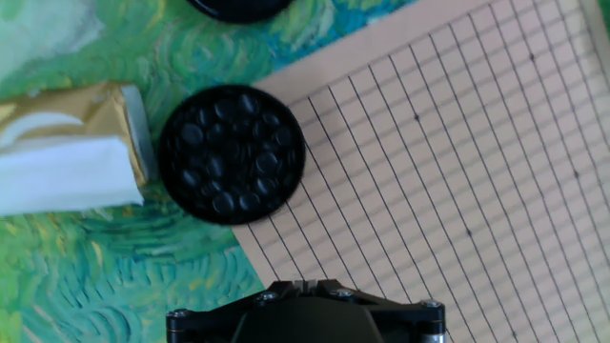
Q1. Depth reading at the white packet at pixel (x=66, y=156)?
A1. 34.8 centimeters

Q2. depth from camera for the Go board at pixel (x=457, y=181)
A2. 46.1 centimeters

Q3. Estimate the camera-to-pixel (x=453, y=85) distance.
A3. 44.4 centimeters

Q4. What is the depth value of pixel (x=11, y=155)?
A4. 34.0 centimeters

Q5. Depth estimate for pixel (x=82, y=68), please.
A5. 39.8 centimeters

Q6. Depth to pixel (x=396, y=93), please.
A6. 43.8 centimeters

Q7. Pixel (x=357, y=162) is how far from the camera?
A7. 44.4 centimeters

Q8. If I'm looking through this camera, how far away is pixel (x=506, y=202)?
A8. 47.2 centimeters

